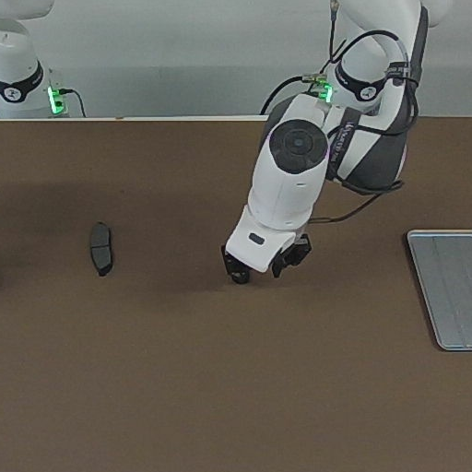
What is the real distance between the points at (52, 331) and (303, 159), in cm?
53.0
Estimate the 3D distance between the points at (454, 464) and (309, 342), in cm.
27.0
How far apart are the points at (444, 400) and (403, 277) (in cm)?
22.3
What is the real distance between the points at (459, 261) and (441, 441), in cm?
33.7
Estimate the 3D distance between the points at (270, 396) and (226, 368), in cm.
8.2
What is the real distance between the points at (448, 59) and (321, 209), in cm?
115.4
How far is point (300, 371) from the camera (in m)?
0.913
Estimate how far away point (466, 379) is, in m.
0.907
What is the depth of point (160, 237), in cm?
106.4
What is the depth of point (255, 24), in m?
1.776
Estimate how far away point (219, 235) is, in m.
1.071
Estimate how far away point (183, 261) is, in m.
1.032
